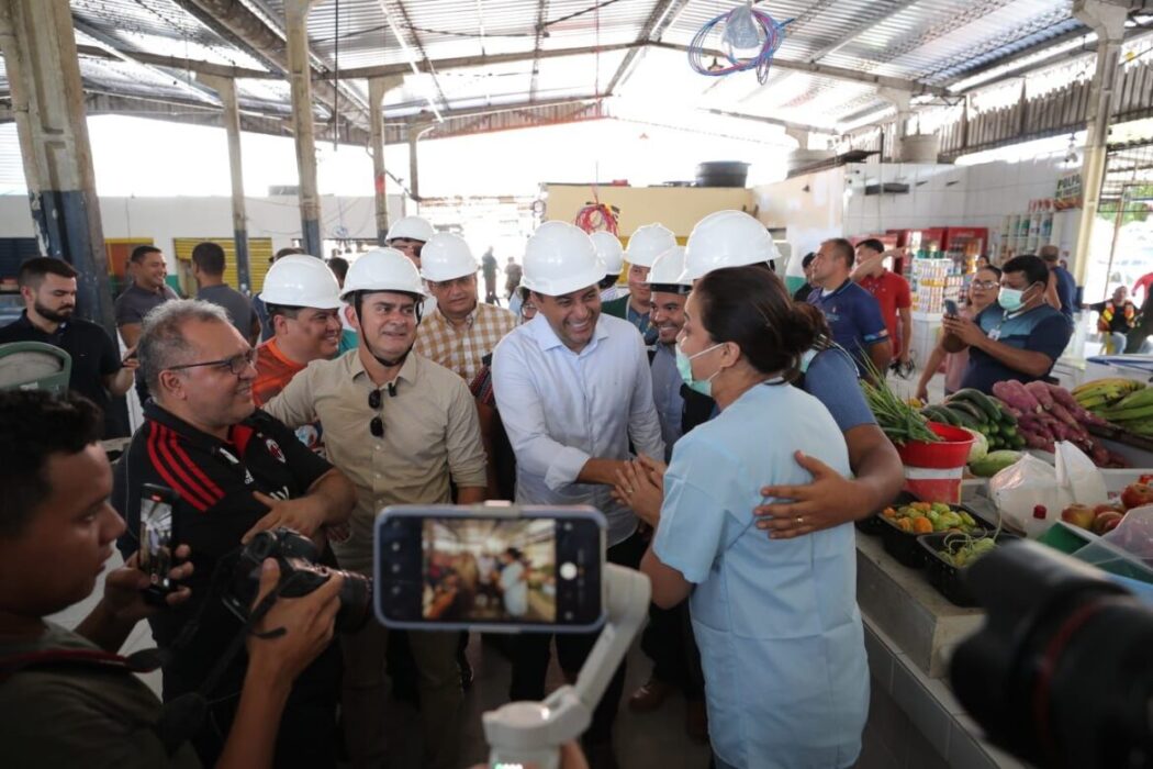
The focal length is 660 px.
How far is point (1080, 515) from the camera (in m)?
1.855
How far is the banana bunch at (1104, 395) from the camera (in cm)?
291.8
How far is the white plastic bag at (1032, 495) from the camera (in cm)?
200.4
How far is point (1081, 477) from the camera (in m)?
2.027
